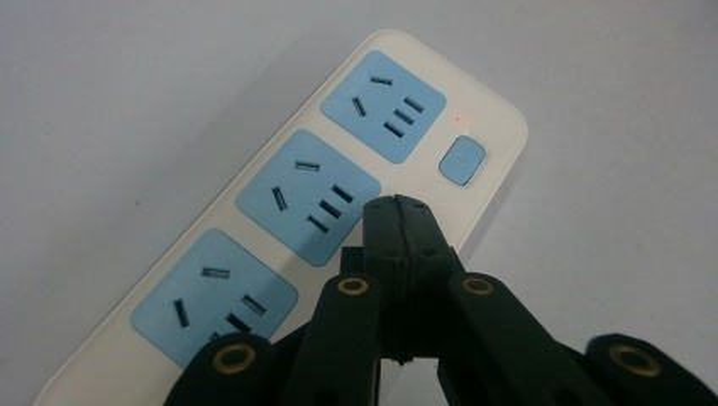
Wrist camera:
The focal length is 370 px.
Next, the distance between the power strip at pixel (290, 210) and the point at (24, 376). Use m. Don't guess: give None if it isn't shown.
0.103 metres

